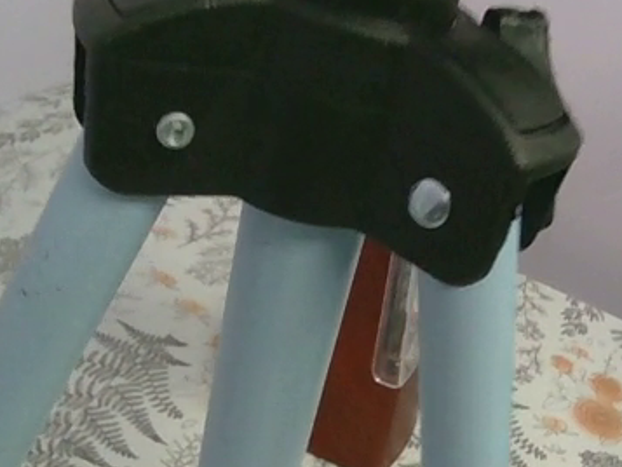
[request] In this picture, how far from the camera is the spot at pixel [619, 18]?
[reply] 60.3 cm
[request] In this picture, how far from the camera is the spot at pixel [338, 203]?
[reply] 10.7 cm
[request] In this picture, how far from the camera is the spot at pixel [554, 462]?
[reply] 46.8 cm
[request] In this picture, how far from the camera is the spot at pixel [277, 94]?
[reply] 10.1 cm
